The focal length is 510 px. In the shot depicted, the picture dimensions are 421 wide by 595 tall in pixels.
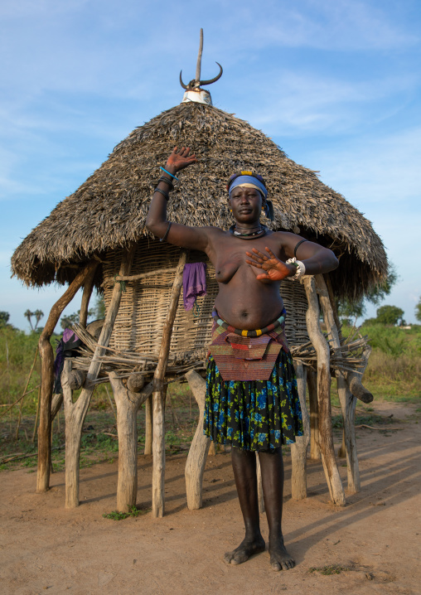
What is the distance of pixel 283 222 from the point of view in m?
4.52

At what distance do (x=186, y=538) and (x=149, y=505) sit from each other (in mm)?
922

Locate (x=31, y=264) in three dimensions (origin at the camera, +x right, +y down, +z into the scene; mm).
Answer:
(-1870, -343, 5336)

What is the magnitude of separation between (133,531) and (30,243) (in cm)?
305

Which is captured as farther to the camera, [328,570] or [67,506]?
[67,506]

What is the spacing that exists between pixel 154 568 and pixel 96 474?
2796 mm

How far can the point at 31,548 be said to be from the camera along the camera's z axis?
353cm

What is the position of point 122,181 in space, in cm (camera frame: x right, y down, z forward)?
(-87, -114, 500)

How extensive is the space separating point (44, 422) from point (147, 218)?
9.46ft

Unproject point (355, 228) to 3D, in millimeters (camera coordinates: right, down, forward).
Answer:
(1445, -688, 5062)

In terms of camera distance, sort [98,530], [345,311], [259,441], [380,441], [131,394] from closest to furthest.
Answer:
1. [259,441]
2. [98,530]
3. [131,394]
4. [380,441]
5. [345,311]

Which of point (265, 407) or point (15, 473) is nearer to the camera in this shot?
point (265, 407)

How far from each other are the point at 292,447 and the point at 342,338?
4.93 feet

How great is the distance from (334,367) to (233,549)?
212 centimetres

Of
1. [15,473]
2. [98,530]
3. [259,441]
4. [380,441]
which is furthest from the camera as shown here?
[380,441]

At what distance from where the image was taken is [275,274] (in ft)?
8.53

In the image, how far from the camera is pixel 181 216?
4426 mm

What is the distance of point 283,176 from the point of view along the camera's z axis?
5.03m

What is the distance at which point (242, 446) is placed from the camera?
2.93 m

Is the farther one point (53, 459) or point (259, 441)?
point (53, 459)

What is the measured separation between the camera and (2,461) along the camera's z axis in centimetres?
623

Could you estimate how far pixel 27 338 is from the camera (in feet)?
42.2

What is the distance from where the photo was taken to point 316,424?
6375 mm
